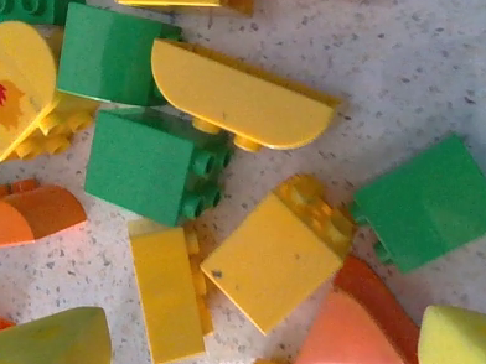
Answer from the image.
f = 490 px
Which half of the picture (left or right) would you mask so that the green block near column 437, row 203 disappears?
right
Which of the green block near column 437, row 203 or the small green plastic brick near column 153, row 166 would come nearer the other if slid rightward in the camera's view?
the small green plastic brick
